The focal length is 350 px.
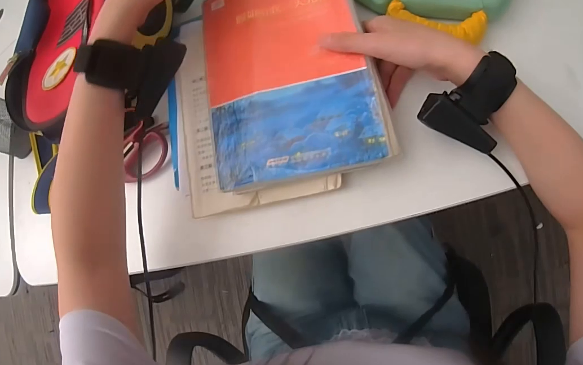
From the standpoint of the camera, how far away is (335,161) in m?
0.28

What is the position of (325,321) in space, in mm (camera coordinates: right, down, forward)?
(46, 192, 453)

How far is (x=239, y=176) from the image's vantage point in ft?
0.96

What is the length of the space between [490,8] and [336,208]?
0.26 metres

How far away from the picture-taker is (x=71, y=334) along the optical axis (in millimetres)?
197

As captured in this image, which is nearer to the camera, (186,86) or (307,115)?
(307,115)

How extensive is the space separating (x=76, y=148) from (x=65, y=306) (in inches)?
4.95

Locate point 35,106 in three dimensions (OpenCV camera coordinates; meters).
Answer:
(-0.311, -0.092, 0.330)

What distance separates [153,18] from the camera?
33.7cm

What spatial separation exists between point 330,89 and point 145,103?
0.506ft

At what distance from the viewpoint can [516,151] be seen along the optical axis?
258 mm

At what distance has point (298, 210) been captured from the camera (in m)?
0.32

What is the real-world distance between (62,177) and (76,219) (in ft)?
0.12

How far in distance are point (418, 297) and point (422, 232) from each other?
10.5 cm

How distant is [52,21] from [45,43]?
0.04m

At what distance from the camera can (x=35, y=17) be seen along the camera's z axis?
0.37m

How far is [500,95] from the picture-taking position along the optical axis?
0.23m

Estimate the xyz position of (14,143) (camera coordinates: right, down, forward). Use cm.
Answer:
(-46.4, -6.5, 44.4)

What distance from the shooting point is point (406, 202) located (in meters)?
0.30
